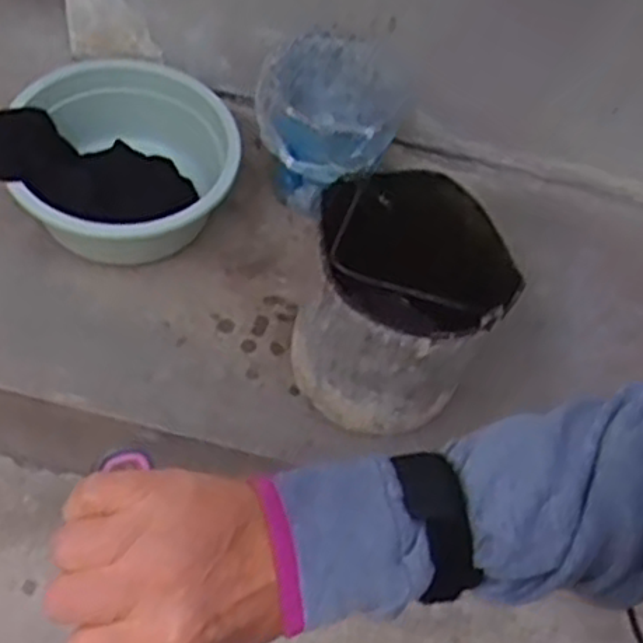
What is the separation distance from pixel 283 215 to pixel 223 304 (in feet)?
0.753

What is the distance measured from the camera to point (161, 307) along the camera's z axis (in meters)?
1.395

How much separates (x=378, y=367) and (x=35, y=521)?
24.62 inches

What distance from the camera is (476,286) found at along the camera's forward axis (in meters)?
1.228

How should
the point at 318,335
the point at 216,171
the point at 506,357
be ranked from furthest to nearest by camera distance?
the point at 216,171 → the point at 506,357 → the point at 318,335

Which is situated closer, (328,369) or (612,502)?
(612,502)

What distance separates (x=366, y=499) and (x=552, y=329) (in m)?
1.066

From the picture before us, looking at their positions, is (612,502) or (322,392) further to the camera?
(322,392)

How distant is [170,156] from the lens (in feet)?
5.013

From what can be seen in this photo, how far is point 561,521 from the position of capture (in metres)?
0.371

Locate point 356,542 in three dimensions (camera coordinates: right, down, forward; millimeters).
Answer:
(15, 95, 367)

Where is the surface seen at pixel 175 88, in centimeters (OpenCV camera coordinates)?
(-24.7, -39.4, 148.0)

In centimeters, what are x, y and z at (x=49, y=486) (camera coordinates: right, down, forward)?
(-45.8, 27.9, 144.5)

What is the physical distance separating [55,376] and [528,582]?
104.3cm

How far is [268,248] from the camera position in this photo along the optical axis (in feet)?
4.889

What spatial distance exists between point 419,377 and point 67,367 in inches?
21.32

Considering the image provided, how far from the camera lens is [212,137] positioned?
1.492 m

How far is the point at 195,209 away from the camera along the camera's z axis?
1.350 m

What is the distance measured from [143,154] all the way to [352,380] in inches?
24.85

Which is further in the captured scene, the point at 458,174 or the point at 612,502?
the point at 458,174

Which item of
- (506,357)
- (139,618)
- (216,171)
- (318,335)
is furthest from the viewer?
(216,171)

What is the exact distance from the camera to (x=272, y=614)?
365 millimetres

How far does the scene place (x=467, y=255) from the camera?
3.918 ft
